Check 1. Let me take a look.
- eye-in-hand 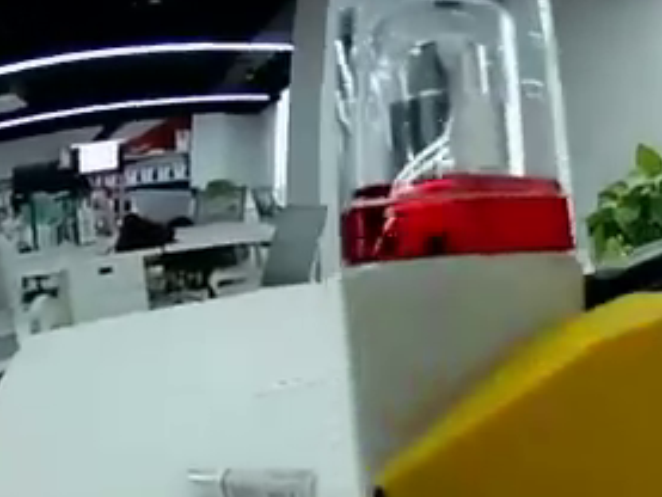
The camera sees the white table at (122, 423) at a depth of 570 mm.
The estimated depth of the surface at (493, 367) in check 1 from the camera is 60 mm.
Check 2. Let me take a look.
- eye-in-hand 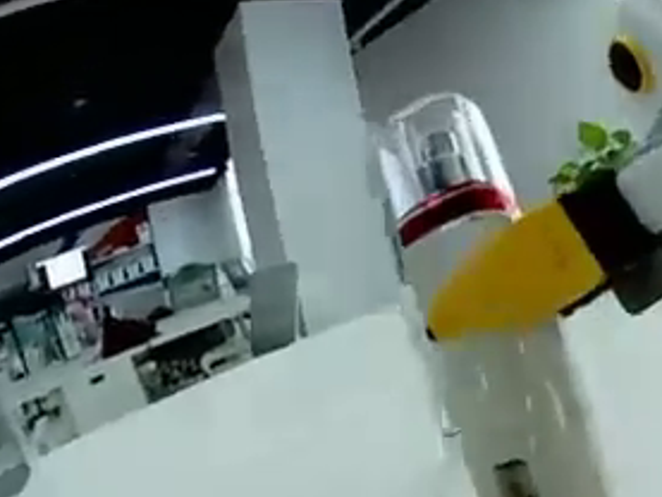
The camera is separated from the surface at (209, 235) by 5838 mm.
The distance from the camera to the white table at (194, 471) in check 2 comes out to 645 mm.
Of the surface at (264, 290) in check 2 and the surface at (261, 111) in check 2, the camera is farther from the surface at (261, 111) in check 2.
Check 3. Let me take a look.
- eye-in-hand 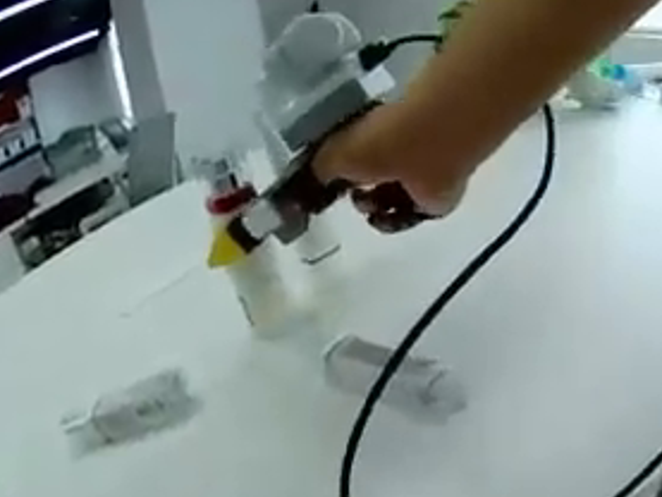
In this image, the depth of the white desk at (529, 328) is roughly 345 mm.
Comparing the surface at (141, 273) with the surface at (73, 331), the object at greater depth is the surface at (141, 273).
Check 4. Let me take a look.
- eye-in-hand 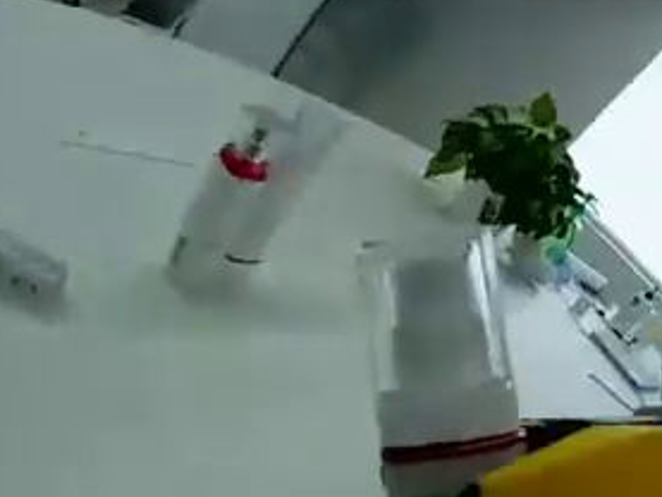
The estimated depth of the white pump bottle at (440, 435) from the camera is 86 mm.
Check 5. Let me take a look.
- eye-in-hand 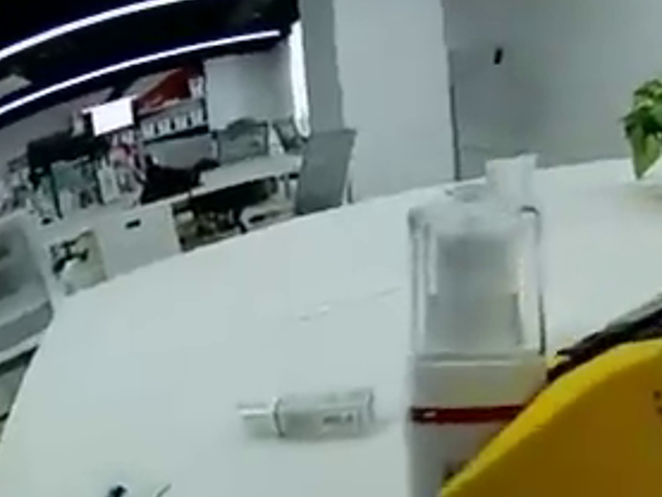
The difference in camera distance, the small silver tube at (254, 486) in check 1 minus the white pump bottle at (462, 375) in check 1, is 325 mm.
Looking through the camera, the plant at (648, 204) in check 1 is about 910 mm away.
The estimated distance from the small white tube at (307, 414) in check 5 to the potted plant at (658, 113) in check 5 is 894 mm.
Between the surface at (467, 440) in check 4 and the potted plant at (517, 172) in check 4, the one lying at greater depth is the potted plant at (517, 172) in check 4.
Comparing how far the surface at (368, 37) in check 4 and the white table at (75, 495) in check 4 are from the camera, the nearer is the white table at (75, 495) in check 4.
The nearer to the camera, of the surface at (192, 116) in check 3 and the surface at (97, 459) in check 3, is the surface at (97, 459) in check 3.
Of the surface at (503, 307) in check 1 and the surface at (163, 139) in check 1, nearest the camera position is the surface at (503, 307) in check 1.
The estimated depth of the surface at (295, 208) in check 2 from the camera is 3144 mm.
